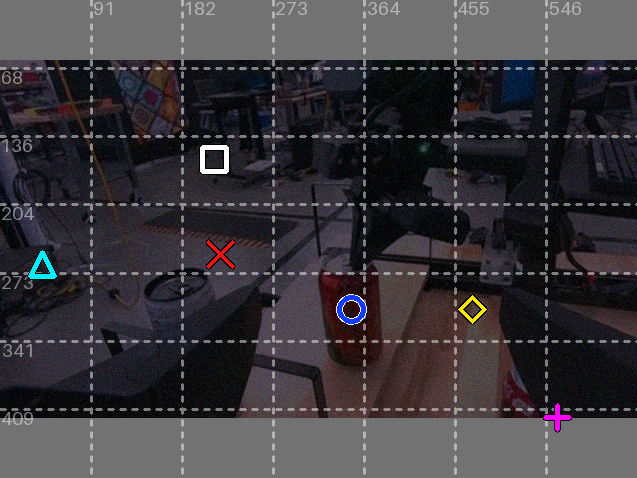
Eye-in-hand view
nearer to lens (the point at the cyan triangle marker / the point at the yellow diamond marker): point at the yellow diamond marker
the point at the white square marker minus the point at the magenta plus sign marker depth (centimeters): 534
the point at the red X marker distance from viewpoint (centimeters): 293
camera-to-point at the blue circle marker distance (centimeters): 42
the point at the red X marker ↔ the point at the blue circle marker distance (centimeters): 261
